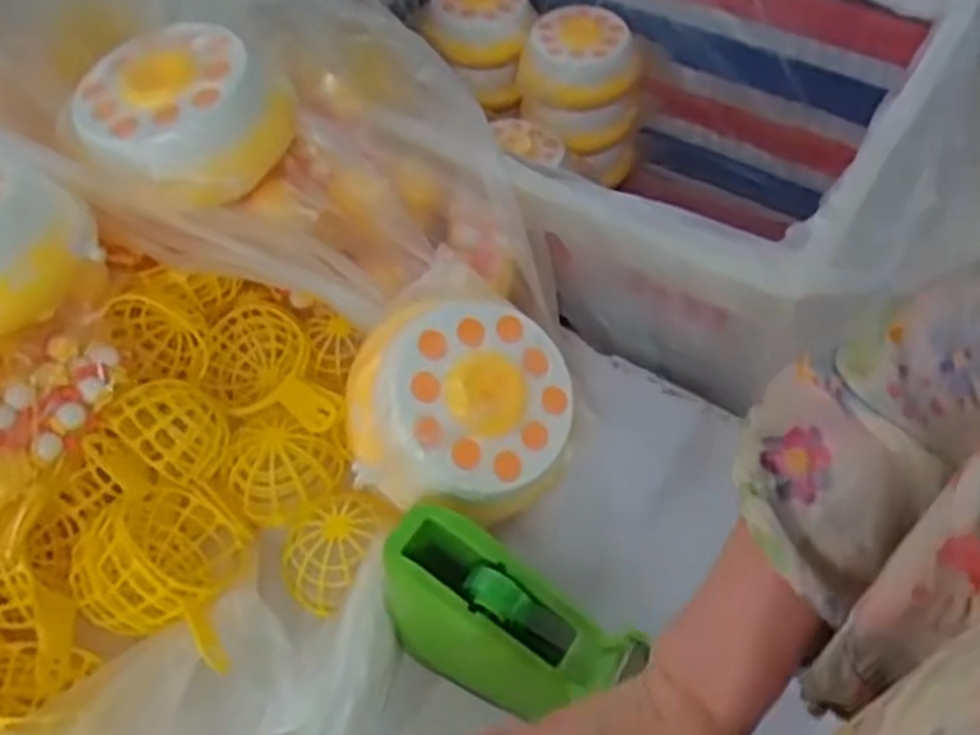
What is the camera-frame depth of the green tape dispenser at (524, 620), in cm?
62.1
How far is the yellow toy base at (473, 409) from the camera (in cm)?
72.4
